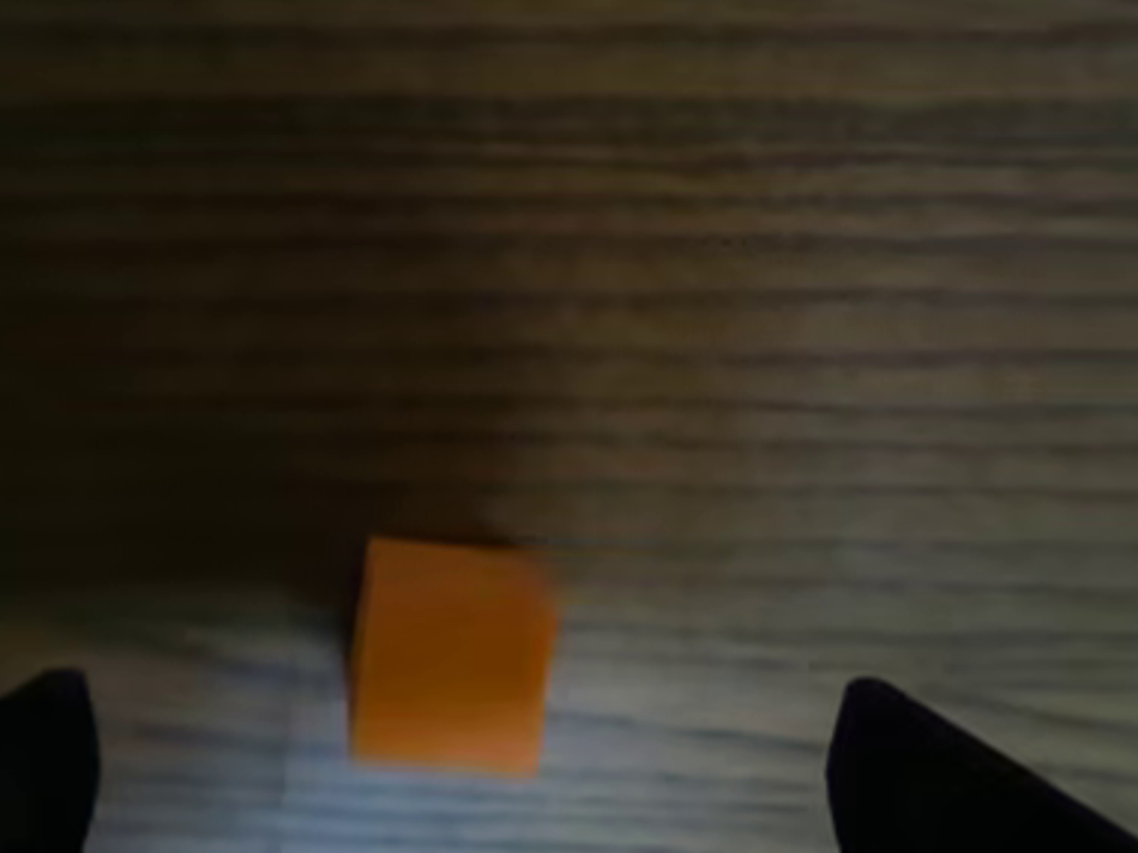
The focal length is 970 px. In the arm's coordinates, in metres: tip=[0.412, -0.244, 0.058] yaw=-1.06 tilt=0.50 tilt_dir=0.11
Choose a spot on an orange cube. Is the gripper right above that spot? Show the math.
Orange cube: at (450, 653)
Spot straight below the gripper: (414, 638)
Offset right in the picture ≈ 0.005 m
Offset up in the picture ≈ -0.002 m
Picture right, in the arm's axes = (cos(yaw), sin(yaw)) = (cos(-1.06), sin(-1.06)) = (0.489, -0.872)
Picture up, in the arm's axes = (-sin(yaw), cos(yaw)) = (0.872, 0.489)
Move = offset right × picture right + offset up × picture up = 0.005 × (0.489, -0.872) + (-0.002) × (0.872, 0.489) = (0.001, -0.005) m
Target = tip + move = (0.412, -0.244) + (0.001, -0.005) = (0.413, -0.249) m
Distance to move = √(0.001² + (-0.005)²) = 0.005 m
Lined up (within 0.02 m)? 0.005 < 0.02, so yes
